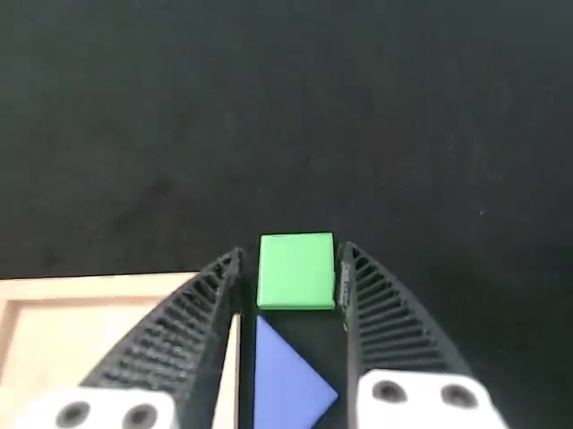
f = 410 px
the depth at the green square at (295, 271)? 0.189 metres
the depth at the point at (280, 161)? 0.230 metres
the depth at the point at (399, 49)? 0.262 metres
the depth at the blue triangle at (285, 380)? 0.174 metres
the depth at the point at (438, 266)? 0.196 metres
